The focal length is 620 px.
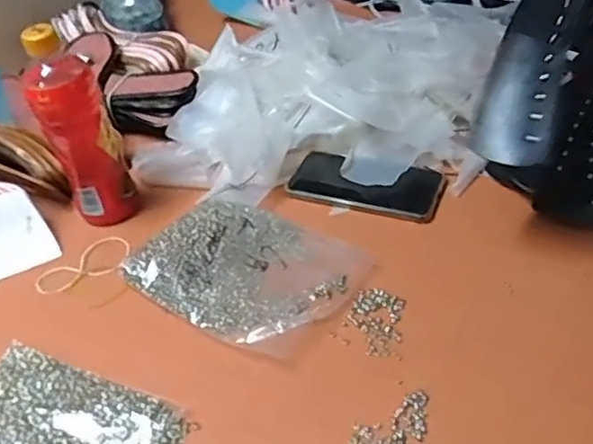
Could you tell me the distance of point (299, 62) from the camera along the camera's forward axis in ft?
2.311

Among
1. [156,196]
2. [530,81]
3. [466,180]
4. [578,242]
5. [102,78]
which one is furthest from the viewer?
[102,78]

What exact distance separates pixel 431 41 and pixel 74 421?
20.09 inches

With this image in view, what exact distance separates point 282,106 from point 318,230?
6.56 inches

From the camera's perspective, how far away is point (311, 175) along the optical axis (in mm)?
688

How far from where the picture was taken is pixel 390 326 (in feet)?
1.666

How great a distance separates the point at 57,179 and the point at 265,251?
0.269 m

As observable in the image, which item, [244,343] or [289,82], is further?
[289,82]

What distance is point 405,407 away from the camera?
1.482 ft

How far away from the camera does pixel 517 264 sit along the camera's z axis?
0.540 m

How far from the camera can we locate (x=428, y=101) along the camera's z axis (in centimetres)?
67.3

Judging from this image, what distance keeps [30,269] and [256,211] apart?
23.1cm

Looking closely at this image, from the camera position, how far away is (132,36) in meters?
0.865

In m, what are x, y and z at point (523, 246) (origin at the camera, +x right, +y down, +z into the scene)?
(0.202, 0.022, 0.546)

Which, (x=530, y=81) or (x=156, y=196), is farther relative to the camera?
(x=156, y=196)

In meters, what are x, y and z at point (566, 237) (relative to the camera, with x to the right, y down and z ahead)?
(0.242, 0.014, 0.547)

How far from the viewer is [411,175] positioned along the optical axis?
638mm

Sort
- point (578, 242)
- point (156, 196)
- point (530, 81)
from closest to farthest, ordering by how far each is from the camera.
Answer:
point (530, 81), point (578, 242), point (156, 196)

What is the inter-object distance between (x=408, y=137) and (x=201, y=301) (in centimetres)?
26.6

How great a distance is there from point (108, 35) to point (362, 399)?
0.614 m

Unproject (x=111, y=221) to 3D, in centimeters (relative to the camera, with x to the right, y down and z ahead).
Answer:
(-19.5, 0.0, 65.6)

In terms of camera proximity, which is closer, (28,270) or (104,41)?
(28,270)

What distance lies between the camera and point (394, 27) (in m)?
0.715
